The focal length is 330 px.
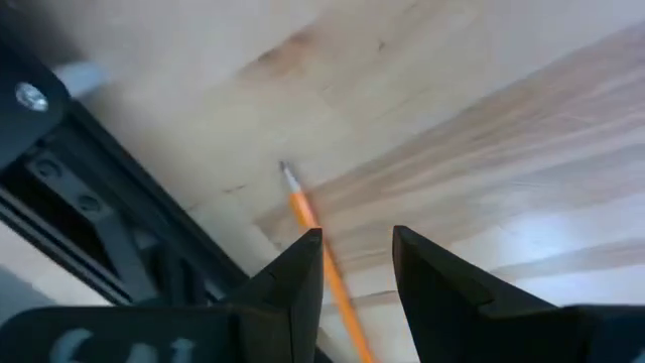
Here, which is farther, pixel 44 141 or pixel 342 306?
pixel 342 306

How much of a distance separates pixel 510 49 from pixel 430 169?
49 mm

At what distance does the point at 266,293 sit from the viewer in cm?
6.2

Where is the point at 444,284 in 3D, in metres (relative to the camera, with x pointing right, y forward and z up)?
(0.025, 0.068, -0.021)

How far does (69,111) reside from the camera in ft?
0.425

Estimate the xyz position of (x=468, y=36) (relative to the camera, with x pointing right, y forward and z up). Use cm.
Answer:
(4.4, 10.0, 4.6)

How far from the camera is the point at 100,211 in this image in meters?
0.148

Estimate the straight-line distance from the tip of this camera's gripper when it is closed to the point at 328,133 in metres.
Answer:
0.042

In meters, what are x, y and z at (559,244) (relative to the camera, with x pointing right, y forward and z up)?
(0.106, 0.147, -0.027)

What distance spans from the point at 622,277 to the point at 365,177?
138mm

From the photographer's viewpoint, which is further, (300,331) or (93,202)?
(93,202)

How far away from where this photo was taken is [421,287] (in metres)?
0.081

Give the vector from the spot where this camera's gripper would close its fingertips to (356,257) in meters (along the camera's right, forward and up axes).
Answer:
(0.005, 0.054, -0.017)

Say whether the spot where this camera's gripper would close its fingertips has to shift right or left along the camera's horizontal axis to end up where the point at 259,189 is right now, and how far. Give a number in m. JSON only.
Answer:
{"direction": "left", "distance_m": 0.039}

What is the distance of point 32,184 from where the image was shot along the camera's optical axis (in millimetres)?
150

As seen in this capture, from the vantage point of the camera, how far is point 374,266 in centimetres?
16.5

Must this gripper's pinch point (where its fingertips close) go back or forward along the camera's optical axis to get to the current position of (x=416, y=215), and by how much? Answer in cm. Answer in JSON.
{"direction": "forward", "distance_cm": 3.4}

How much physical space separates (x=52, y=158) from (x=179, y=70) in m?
0.075

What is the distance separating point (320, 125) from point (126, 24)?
72mm

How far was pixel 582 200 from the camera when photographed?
13.2 cm

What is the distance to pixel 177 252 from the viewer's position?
16.4cm

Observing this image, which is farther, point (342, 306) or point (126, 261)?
point (342, 306)

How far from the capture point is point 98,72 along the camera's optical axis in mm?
117

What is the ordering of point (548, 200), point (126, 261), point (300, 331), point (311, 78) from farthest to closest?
point (126, 261) → point (548, 200) → point (311, 78) → point (300, 331)

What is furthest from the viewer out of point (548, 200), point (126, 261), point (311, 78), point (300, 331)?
point (126, 261)

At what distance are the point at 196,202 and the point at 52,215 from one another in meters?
0.072

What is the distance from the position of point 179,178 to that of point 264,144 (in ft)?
0.146
